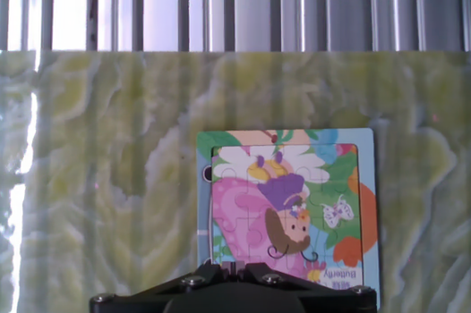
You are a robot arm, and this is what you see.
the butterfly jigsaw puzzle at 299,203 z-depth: 332 mm.
